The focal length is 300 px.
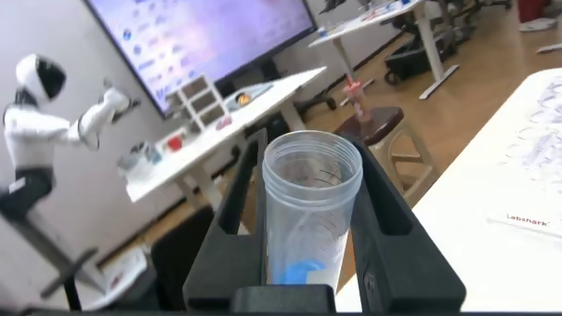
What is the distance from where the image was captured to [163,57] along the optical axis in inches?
96.37

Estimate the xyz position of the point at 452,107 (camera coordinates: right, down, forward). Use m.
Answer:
(1.177, -0.347, 2.045)

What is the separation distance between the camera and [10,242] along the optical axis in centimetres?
133.0

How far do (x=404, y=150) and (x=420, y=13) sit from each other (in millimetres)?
1131

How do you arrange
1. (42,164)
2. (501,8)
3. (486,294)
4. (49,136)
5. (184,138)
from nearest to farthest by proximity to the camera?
(486,294), (49,136), (42,164), (184,138), (501,8)

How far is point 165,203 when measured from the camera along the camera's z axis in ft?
9.742

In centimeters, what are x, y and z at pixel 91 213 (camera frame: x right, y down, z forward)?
(-166.8, 48.6, 261.5)

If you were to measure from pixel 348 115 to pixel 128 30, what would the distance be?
199.5 centimetres

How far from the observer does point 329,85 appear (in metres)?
3.852

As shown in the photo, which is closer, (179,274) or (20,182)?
(179,274)

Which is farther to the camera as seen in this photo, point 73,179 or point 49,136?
point 73,179

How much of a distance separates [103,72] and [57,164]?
85.8cm

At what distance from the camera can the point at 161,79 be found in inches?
96.66

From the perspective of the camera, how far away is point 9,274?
1.341 m

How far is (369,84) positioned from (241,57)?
4.681 feet

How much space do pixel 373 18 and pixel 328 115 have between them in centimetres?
103.1

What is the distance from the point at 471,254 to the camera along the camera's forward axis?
13.16 inches

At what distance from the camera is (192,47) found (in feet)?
8.413

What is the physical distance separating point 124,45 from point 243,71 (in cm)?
101.6

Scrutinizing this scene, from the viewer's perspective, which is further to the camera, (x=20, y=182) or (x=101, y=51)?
(x=101, y=51)

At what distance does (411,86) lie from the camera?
266.6 centimetres

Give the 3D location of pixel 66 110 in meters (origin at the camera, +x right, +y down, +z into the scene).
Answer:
(-1.737, -0.387, 2.391)

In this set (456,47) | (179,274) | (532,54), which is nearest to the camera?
(179,274)
